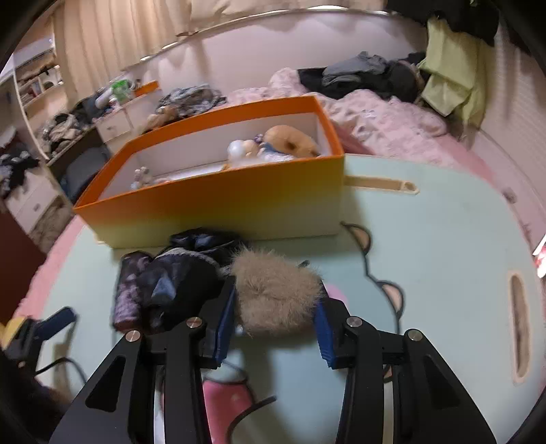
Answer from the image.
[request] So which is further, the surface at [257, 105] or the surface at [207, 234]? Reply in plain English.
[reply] The surface at [257, 105], I'd say.
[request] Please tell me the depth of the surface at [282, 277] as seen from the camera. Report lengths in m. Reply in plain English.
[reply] The camera is 0.101 m from the surface at [282, 277].
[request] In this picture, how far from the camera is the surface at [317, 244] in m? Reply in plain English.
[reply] Roughly 0.142 m from the viewpoint.
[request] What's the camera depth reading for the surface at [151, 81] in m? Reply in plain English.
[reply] Approximately 0.837 m.
